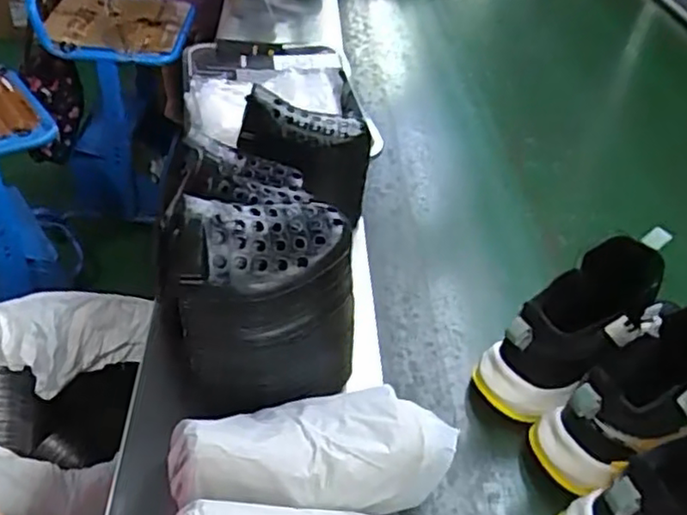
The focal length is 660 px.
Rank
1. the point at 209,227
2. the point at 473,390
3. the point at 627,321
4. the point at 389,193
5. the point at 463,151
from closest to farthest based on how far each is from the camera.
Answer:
1. the point at 209,227
2. the point at 627,321
3. the point at 473,390
4. the point at 389,193
5. the point at 463,151

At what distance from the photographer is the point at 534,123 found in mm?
1155

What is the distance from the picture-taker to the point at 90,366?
99.6 cm

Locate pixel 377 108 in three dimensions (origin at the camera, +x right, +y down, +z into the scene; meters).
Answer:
(0.055, -0.243, 1.087)

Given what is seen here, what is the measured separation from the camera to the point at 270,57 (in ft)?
3.329

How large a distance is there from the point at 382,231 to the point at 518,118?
1.388 feet

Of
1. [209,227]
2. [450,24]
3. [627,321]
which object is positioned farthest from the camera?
[450,24]

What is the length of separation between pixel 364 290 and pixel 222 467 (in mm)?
446

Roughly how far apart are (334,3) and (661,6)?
30.98 inches

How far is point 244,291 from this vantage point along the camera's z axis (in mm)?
515

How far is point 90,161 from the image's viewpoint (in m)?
1.603

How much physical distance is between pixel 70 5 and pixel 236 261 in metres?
1.319

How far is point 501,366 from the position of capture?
0.649 metres

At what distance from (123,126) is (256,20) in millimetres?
473

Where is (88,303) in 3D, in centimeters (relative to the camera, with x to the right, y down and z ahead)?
(-40.5, 7.4, 101.7)

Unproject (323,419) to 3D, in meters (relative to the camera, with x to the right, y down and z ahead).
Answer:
(-0.017, 0.130, 0.533)

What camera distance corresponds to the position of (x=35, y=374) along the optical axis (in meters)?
0.907

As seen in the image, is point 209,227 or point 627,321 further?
point 627,321

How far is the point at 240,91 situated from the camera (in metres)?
0.858

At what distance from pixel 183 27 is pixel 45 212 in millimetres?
591

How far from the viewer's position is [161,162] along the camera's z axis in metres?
1.749

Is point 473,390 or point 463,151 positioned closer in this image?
point 473,390
